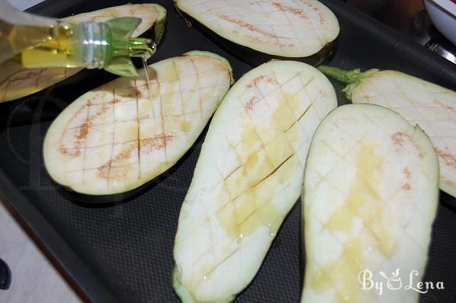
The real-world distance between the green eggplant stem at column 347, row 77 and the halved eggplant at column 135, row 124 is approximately 17.8 centimetres.
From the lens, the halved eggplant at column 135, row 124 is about 50.8 centimetres away.
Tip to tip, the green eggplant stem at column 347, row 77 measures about 4.9 centimetres.
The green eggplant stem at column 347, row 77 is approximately 2.2 centimetres in width.
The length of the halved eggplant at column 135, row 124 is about 15.4 centimetres.
